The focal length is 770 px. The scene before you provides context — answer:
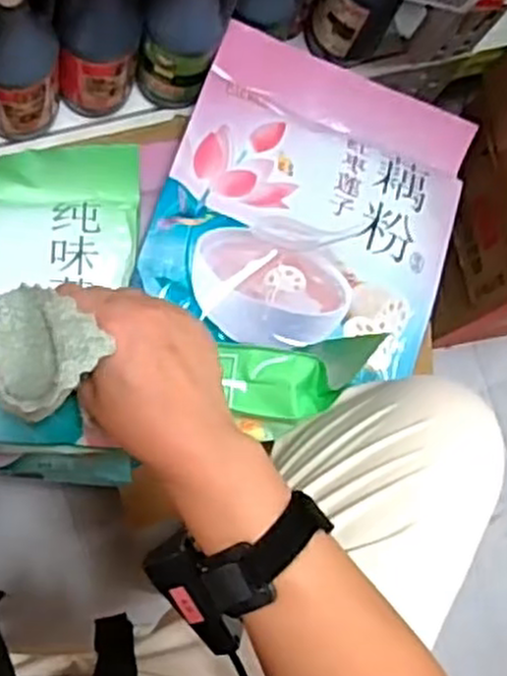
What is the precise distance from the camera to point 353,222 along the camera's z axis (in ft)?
2.553

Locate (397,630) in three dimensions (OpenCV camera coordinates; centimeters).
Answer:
(7.4, 15.2, 39.3)

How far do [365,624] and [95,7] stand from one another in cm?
60.4

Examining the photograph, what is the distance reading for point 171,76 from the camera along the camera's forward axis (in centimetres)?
82.3

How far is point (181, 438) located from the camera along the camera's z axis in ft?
1.307

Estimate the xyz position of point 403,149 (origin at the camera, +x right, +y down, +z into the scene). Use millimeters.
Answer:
(146, -183, 847)

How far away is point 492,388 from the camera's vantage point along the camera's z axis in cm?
110.5

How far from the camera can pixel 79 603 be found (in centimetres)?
90.7

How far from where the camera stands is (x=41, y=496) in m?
0.910

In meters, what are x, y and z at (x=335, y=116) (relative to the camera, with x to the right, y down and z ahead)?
(0.078, -0.220, 0.852)

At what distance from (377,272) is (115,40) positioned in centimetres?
33.8

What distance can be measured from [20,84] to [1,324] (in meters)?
0.431

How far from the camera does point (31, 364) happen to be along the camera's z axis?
0.404 m

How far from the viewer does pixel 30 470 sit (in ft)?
2.272

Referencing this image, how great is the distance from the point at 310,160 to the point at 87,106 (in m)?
0.247

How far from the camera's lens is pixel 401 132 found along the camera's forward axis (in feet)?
2.807
